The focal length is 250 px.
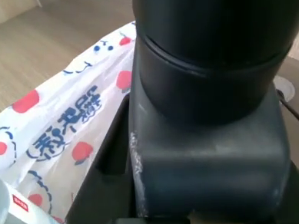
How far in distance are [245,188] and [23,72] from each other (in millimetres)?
473

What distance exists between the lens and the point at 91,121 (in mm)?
305

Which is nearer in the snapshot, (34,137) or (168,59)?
(168,59)

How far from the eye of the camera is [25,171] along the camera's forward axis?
26.1 centimetres

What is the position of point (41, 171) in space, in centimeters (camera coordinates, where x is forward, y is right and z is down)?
(27.7, -11.7, 6.5)

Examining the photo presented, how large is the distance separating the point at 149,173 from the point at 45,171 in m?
0.250

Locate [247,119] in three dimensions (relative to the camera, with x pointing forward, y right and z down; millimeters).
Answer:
(69, 28, 2)

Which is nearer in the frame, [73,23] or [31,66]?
[31,66]

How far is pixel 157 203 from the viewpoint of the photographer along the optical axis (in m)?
0.067

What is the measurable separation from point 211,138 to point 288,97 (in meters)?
0.351

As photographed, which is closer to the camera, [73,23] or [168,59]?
[168,59]

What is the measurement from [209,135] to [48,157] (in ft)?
0.811

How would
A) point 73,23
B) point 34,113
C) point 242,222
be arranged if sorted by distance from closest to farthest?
point 242,222 → point 34,113 → point 73,23

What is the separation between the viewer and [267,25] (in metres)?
0.046

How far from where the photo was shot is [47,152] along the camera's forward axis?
27.3 cm

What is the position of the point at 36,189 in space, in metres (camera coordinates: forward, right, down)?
(0.277, -0.122, 0.085)

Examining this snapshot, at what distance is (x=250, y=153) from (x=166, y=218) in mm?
29

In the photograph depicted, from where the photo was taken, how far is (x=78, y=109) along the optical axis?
279 mm

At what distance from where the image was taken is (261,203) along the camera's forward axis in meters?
0.067

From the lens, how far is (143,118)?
0.230 feet

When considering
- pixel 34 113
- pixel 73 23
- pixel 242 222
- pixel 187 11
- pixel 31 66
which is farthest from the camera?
pixel 73 23

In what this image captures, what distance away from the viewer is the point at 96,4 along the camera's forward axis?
0.628m
